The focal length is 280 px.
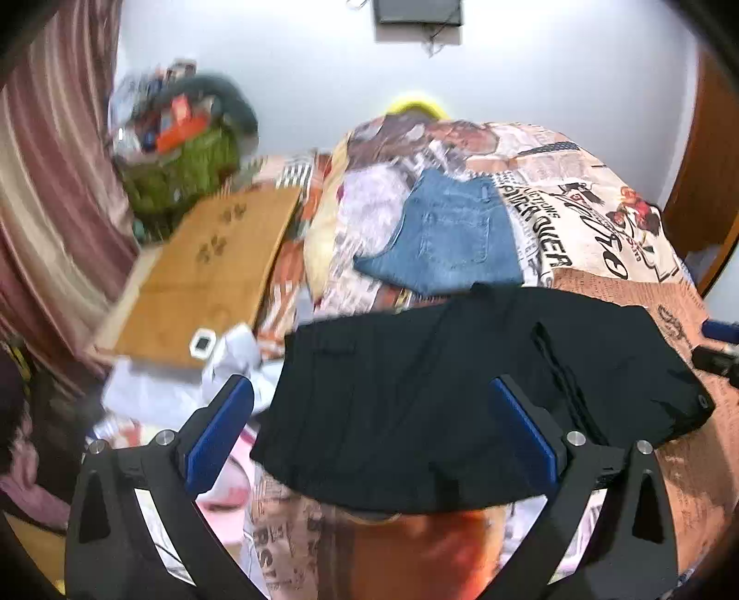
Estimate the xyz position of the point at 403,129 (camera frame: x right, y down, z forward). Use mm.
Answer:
(86, -436, 641)

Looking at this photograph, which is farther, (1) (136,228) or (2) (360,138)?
(1) (136,228)

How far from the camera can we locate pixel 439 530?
0.159 meters

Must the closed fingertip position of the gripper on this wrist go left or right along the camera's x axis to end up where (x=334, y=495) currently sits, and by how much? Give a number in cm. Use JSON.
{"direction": "left", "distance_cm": 2.9}

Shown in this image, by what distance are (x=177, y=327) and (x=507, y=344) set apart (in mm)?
495

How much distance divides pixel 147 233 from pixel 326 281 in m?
1.567

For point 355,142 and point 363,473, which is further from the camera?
point 355,142

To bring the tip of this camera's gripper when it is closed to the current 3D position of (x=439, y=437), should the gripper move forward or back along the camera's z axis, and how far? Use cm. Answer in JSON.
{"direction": "forward", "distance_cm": 8.3}

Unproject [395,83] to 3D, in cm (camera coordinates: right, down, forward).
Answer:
(12.1, -107.0, 112.1)

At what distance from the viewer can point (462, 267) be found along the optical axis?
1.319ft

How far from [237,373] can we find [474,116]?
1.567 m

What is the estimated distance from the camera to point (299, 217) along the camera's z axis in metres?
0.726

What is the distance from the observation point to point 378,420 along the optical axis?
0.790ft

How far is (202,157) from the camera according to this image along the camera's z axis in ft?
3.428

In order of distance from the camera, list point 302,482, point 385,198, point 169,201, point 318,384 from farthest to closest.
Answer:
point 169,201 > point 385,198 > point 318,384 > point 302,482

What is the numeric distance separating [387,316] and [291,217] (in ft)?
1.315

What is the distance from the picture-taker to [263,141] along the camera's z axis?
1.363 m

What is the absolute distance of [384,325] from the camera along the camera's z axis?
0.310 m

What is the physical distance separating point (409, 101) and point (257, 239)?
45.95 inches

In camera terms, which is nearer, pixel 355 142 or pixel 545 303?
pixel 545 303

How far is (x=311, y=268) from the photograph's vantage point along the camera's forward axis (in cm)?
43.5

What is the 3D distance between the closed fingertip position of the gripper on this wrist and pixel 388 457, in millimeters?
127

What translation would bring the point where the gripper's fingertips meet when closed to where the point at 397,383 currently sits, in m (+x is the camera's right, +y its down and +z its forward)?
(0.026, 0.048, 0.134)

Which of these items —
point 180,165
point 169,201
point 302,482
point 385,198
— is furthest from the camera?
point 169,201

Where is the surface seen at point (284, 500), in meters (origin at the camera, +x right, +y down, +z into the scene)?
(-0.081, 0.189, 0.206)

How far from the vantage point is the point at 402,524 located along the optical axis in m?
0.176

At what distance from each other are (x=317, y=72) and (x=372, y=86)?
291mm
